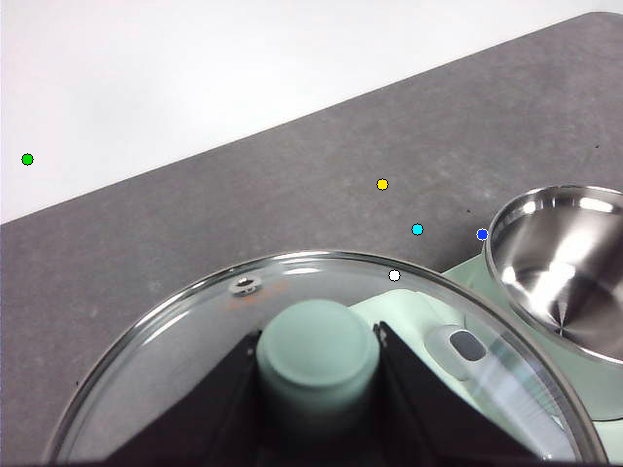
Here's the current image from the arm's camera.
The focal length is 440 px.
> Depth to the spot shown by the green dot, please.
approximately 52.5 cm
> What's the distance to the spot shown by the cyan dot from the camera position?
approximately 52.0 cm
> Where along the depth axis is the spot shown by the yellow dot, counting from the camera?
approximately 57.1 cm
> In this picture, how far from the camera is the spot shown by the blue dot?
approximately 51.0 cm
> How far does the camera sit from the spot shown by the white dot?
approximately 17.7 cm
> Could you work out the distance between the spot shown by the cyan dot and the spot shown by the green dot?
approximately 46.7 cm
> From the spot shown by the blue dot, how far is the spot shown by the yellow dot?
approximately 13.9 cm
